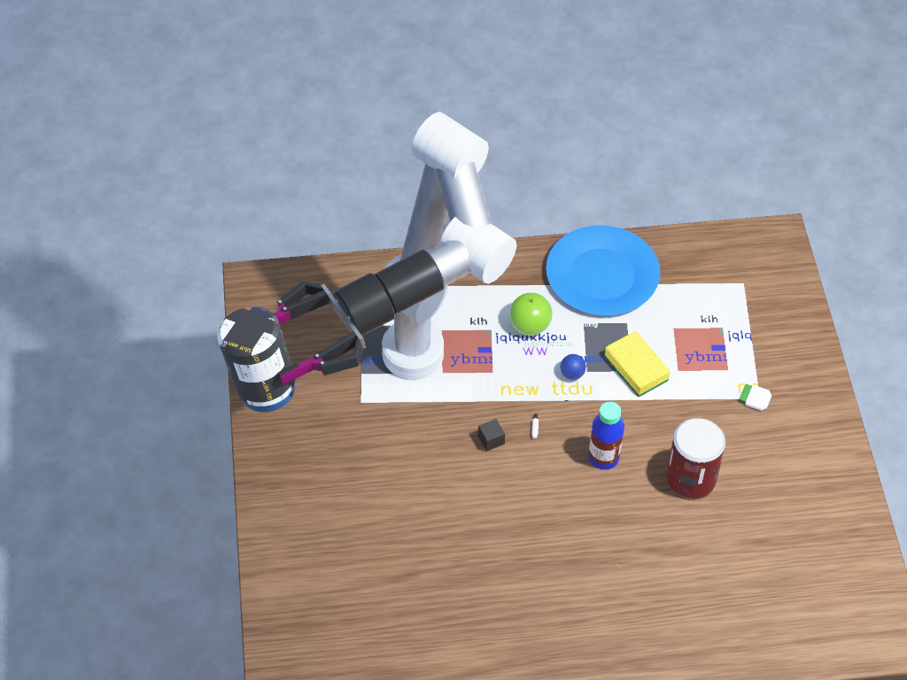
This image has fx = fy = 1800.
**Question:** How far are the plate at (603, 270) and the ball at (573, 367) from each other?
(A) 0.22 m (B) 0.12 m
**Answer:** A

**Question:** How far off is the spot at (623, 375) from whoever took this picture?
(A) 2.73 m (B) 1.49 m (C) 0.81 m (D) 5.01 m
**Answer:** A

**Question:** Depth estimate for the spot at (696, 494), please.
(A) 1.74 m (B) 5.83 m (C) 2.60 m (D) 3.90 m
**Answer:** C

**Question:** what's the real distance the spot at (459, 220) to the sponge at (637, 364)
(A) 0.20 m (B) 0.44 m
**Answer:** B

**Question:** Given 6 m, is the sponge at (637, 364) nearer the camera than that?
(A) No (B) Yes
**Answer:** B

**Question:** Which of the spot at (271, 50) and the plate at (603, 270) is the camera farther from?
(A) the plate at (603, 270) (B) the spot at (271, 50)
**Answer:** B

**Question:** In terms of distance from the camera, does the spot at (459, 220) exceed the spot at (413, 161)?
(A) No (B) Yes
**Answer:** A

